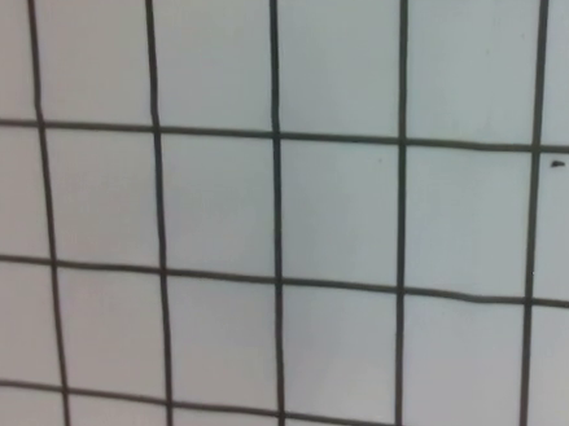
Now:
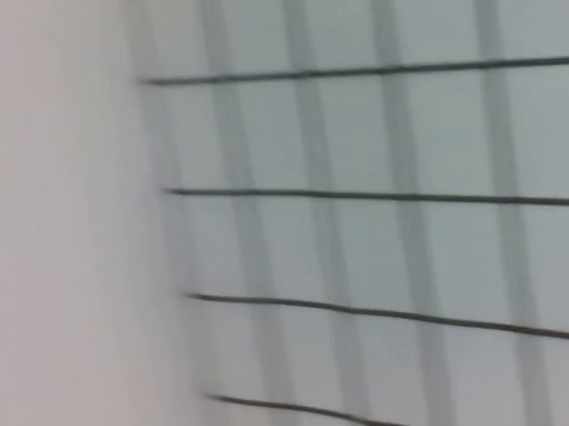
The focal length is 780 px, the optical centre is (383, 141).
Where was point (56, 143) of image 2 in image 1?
out of view
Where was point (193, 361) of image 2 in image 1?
out of view
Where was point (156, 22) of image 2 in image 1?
out of view
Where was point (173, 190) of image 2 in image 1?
out of view
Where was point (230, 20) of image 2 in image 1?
out of view
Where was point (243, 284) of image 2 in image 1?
out of view
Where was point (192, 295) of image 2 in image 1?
out of view
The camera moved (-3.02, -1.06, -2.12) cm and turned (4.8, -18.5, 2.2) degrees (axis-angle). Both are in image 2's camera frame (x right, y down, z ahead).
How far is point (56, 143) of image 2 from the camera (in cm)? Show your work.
Match in image 1: out of view, so can't triangulate
Depth by eye ≈ 41.0 cm
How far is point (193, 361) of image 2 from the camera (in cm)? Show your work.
Match in image 1: out of view, so can't triangulate
Depth by eye ≈ 45.1 cm
